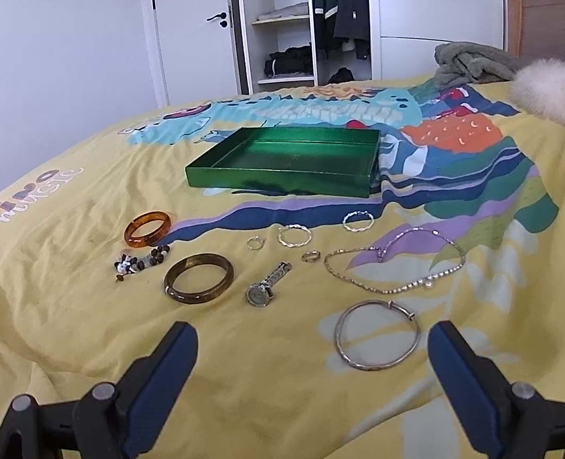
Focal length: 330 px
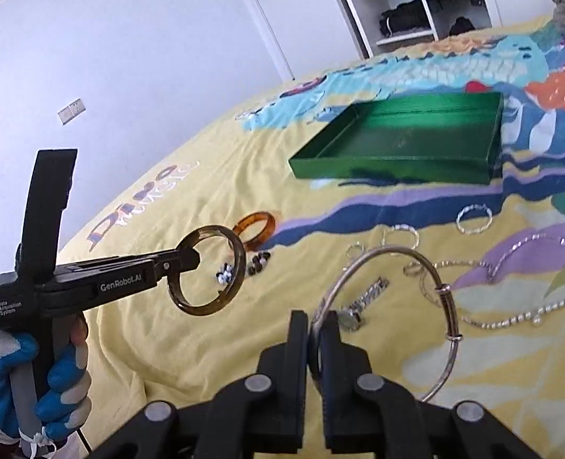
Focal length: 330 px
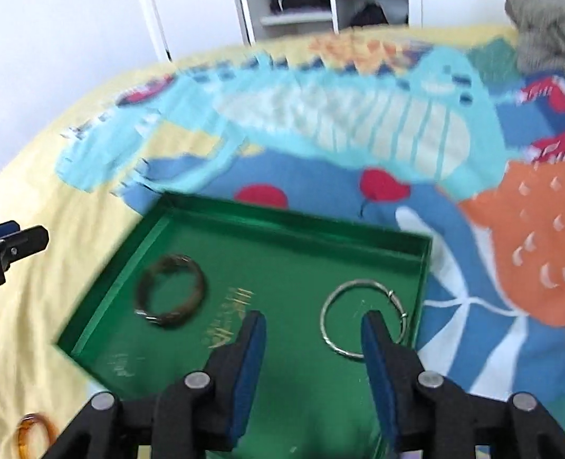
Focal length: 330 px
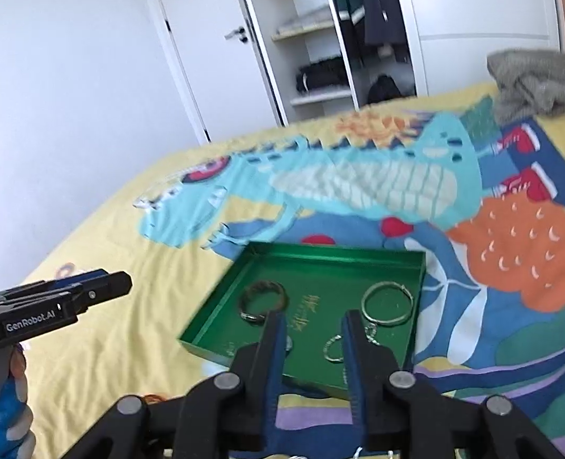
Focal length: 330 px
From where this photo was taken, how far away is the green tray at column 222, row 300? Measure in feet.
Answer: ~1.7 feet
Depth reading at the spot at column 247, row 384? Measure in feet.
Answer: ~0.3 feet
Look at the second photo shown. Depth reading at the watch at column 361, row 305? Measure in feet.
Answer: ~0.9 feet
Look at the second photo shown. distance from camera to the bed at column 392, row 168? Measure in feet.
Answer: ~1.3 feet
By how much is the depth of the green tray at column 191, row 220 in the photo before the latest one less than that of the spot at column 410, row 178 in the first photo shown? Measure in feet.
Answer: 0.3 feet
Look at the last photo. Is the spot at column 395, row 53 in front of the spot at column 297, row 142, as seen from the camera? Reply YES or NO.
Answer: NO
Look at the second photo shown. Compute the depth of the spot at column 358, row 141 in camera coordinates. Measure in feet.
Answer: ~1.7 feet
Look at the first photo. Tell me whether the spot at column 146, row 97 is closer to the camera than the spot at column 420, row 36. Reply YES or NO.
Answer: NO
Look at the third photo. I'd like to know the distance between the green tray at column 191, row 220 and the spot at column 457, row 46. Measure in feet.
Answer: ~2.5 feet
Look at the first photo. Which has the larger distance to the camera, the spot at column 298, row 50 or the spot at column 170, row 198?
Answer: The spot at column 298, row 50
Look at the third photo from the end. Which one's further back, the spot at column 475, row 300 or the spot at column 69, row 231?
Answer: The spot at column 69, row 231
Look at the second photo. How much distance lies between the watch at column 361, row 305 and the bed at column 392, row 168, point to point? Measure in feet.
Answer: ~0.6 feet
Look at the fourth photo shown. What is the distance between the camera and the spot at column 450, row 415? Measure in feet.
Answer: ~0.2 feet
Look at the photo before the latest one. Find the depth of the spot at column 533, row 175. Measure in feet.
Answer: ~0.9 feet
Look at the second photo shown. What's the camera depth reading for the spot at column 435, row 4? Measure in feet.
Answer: ~4.2 feet
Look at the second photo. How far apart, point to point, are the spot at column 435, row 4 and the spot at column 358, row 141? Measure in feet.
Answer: ~4.8 feet
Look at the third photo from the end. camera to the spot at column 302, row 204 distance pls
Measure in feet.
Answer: ~1.5 feet
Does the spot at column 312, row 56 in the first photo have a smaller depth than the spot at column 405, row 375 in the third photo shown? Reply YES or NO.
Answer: NO
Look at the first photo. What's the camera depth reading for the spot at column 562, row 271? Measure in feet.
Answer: ~0.6 feet
